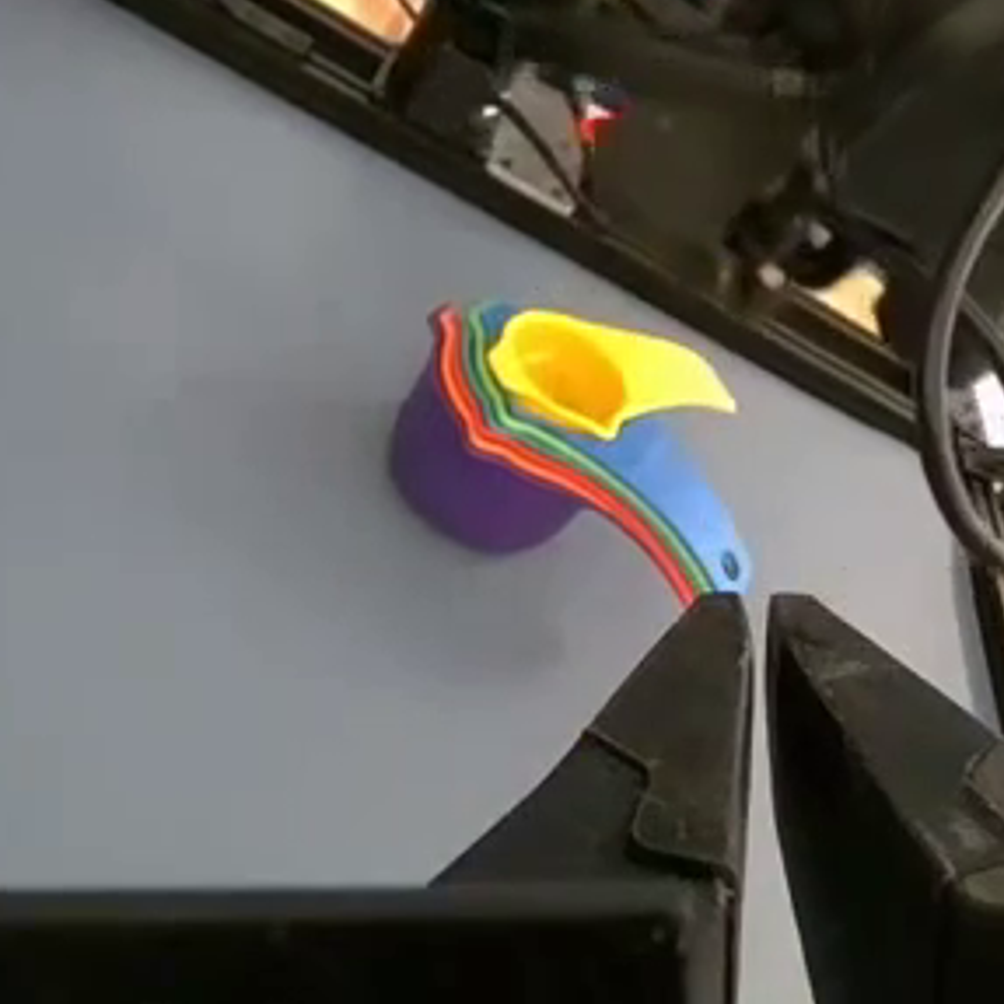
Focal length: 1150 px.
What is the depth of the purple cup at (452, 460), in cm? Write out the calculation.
True size ≈ 6.8 cm
Edges: (403, 409), (531, 543)
Apparent size = √((531 - 403)² + (543 - 409)²) = 185 px
Depth = focal length × true size / apparent size = 1150 × 6.8 / 185 = 42.3 cm
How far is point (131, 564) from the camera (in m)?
0.347
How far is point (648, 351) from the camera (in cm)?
45.5
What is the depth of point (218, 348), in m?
0.423
